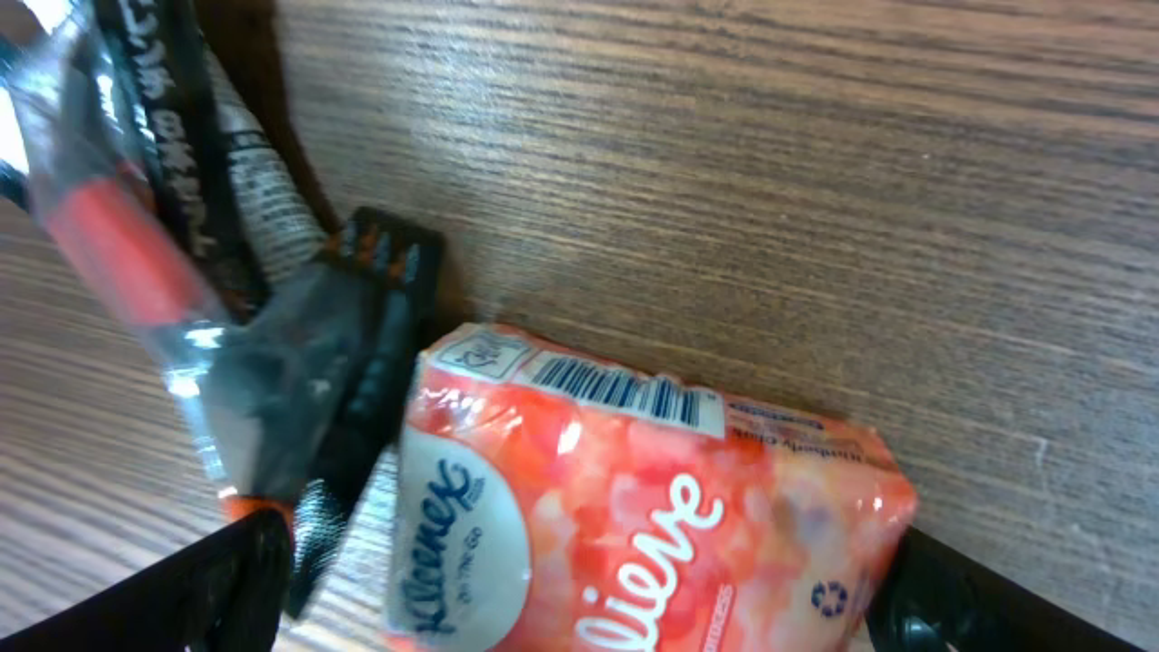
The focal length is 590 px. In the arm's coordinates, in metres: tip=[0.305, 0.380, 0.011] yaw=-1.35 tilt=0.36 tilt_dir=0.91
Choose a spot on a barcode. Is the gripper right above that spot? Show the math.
Barcode: at (658, 399)
Where the gripper would land: (572, 540)
Offset right in the picture: about 0.013 m
Offset up in the picture: about 0.025 m
Picture right, in the arm's axes = (cos(yaw), sin(yaw)) = (cos(-1.35), sin(-1.35)) = (0.219, -0.976)
Picture up, in the arm's axes = (-sin(yaw), cos(yaw)) = (0.976, 0.219)
Move = offset right * picture right + offset up * picture up = 0.013 * (0.219, -0.976) + 0.025 * (0.976, 0.219) = (0.027, -0.007) m
Goal = tip + move = (0.305, 0.380) + (0.027, -0.007) = (0.332, 0.373) m
Length of the move = sqrt(0.027^2 + (-0.007)^2) = 0.028 m
Lined up (within 0.02 m)? 0.028 >= 0.02, so no
